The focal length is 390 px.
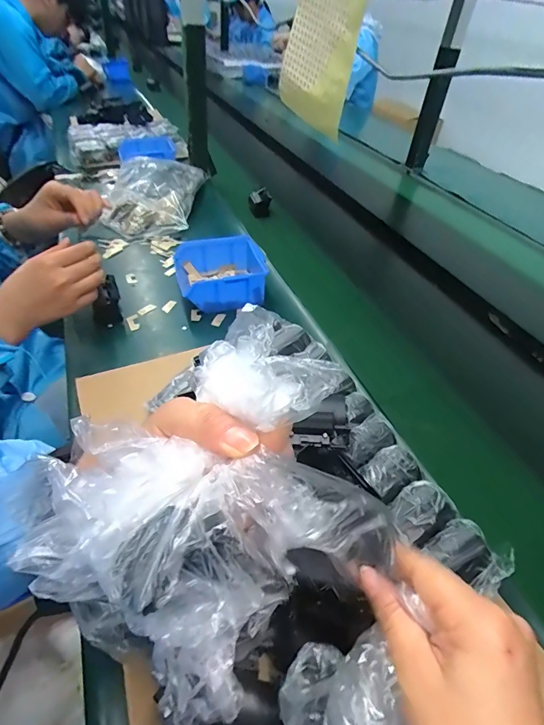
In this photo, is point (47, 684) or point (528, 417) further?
point (47, 684)

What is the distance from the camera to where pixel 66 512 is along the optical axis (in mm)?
183

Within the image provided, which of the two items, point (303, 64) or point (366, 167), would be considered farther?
point (366, 167)

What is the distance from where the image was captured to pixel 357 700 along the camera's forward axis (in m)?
0.17

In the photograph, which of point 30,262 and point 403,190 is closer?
point 30,262

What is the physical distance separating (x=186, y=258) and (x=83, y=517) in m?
0.54

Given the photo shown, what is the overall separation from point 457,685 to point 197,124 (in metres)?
1.01

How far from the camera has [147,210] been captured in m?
0.80

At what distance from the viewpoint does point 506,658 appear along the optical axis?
0.16m

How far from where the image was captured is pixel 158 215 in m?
0.80

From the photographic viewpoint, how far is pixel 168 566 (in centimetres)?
14.7

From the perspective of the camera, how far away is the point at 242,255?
2.236 feet

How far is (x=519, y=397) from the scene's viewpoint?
60.0cm

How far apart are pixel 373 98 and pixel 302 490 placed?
2573 millimetres

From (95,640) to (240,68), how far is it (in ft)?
8.16

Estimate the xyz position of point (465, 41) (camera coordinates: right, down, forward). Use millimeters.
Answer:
(495, -822, 1008)

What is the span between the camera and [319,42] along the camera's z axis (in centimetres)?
44.8

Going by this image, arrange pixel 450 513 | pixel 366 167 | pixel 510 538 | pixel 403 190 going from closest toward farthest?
pixel 450 513 → pixel 510 538 → pixel 403 190 → pixel 366 167

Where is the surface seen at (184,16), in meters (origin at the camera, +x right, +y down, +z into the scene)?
(-0.162, -0.643, 0.732)

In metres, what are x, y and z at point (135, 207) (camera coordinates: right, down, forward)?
(-0.277, -0.315, 0.798)

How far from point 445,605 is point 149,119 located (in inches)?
56.26

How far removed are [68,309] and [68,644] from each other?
0.72 meters

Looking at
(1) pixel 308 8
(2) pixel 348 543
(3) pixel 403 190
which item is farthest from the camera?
(3) pixel 403 190
